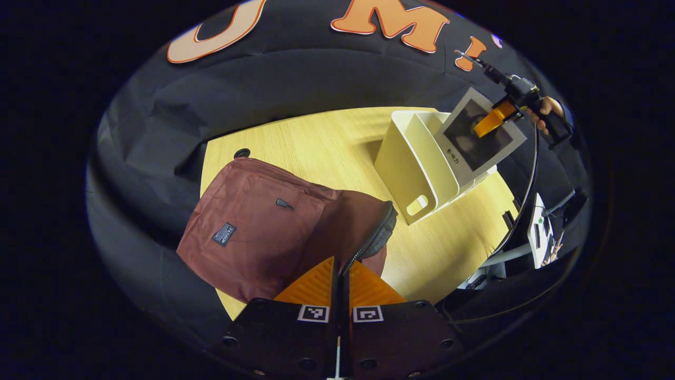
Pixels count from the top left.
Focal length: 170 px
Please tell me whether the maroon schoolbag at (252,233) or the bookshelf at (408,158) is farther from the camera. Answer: the bookshelf
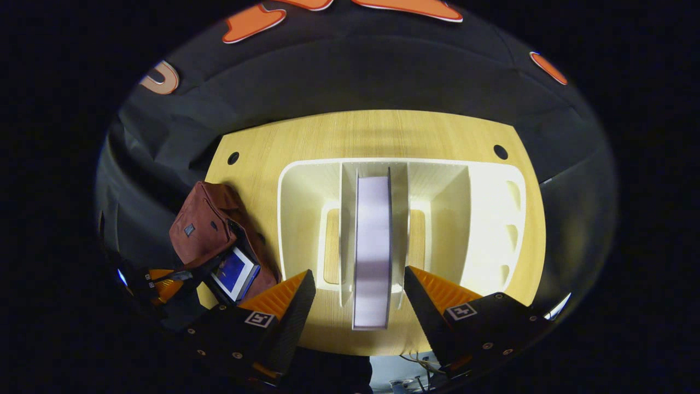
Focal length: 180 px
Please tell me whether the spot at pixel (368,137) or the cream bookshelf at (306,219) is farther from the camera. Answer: the spot at pixel (368,137)
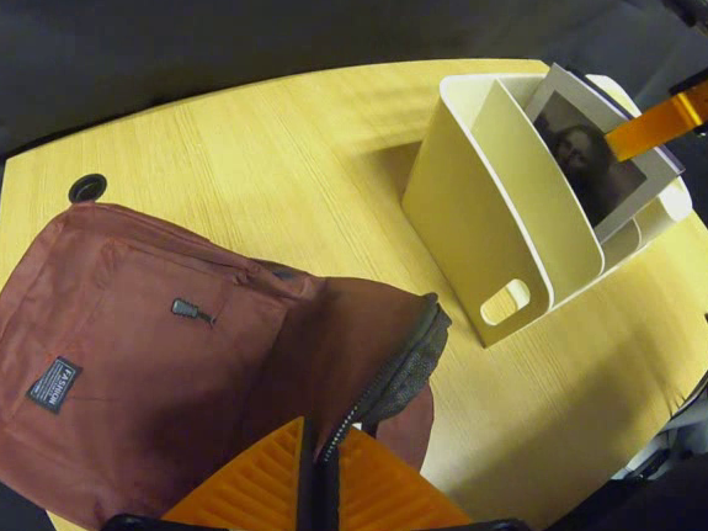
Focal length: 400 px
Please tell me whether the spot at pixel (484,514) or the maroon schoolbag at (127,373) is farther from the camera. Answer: the spot at pixel (484,514)
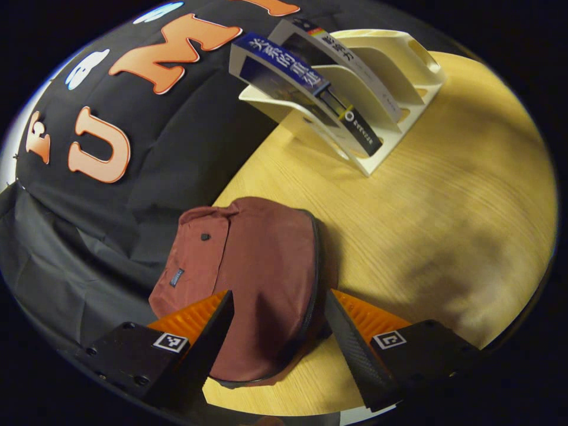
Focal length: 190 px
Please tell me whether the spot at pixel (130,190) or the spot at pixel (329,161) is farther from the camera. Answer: the spot at pixel (130,190)
